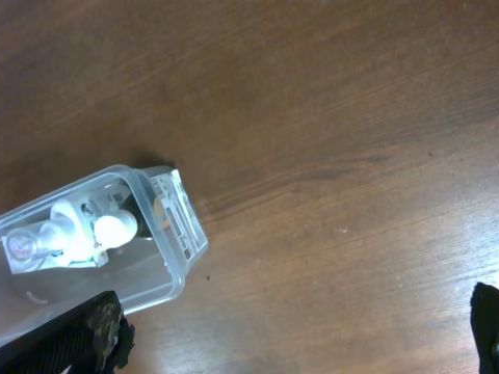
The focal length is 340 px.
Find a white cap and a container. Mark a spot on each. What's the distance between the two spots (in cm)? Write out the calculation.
White cap: at (115, 226), depth ≈ 28.6 cm
Container: at (5, 301), depth ≈ 47.9 cm
Gap in the image plane ≈ 28.7 cm
Depth gap = 47.9 − 28.6 = 19.3 cm
Distance = √(gap in the image plane² + depth gap²) = √(28.7² + 19.3²) = 34.6 cm
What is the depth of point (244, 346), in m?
0.42
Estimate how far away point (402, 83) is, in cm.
33.4
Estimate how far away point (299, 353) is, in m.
0.41
